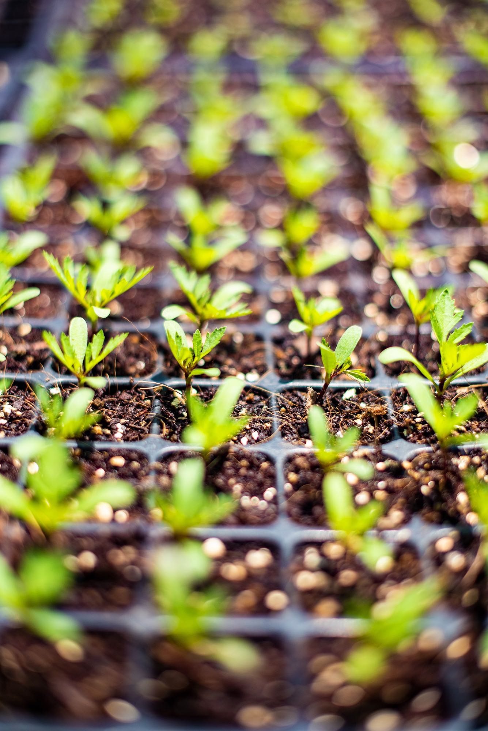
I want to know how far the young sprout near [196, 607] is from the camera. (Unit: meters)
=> approximately 0.217 meters
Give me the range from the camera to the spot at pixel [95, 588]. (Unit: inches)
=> approximately 9.3 inches
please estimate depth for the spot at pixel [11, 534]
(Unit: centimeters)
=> approximately 24.2 centimeters
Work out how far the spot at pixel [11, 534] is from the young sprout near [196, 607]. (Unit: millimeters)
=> approximately 65 millimeters
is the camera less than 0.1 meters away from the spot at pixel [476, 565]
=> no
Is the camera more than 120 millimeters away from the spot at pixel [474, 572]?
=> yes
